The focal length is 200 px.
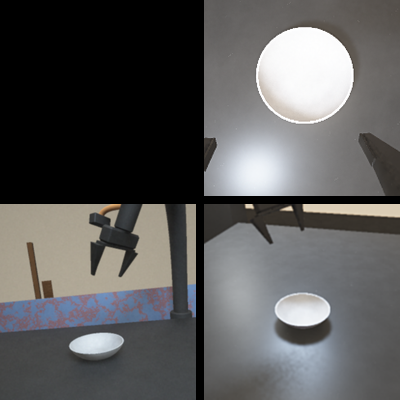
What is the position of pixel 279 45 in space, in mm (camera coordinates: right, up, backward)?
(-36, 89, -322)

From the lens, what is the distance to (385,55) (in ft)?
1.10

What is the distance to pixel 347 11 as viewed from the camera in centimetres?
34.2

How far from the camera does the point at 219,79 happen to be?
0.35 metres

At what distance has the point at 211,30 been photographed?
0.36 metres

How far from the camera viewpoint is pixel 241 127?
347mm

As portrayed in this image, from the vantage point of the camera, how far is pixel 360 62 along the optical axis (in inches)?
13.31

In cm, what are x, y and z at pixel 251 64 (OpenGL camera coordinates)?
(-9.1, 6.2, -34.9)

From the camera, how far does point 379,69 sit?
336 millimetres

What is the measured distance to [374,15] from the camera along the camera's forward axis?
1.110 ft

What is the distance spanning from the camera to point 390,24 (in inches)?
13.24
